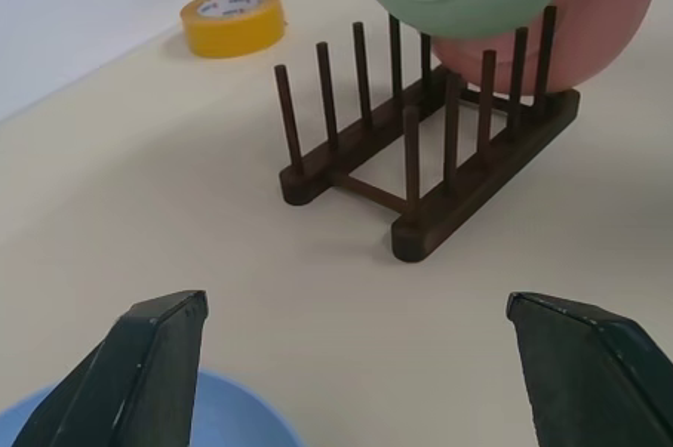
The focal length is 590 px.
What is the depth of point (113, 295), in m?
0.350
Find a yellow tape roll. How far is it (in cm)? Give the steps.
Location: (234, 21)
Endpoints: (185, 32), (281, 13)
Span in pixels = sqrt((281 - 185)^2 + (32 - 13)^2) = 98 px
True span ≈ 9.9 cm
Depth = focal length * true span / span in pixels = 590 * 9.9 / 98 = 59.6 cm
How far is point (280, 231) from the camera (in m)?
0.372
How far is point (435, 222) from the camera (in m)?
0.335
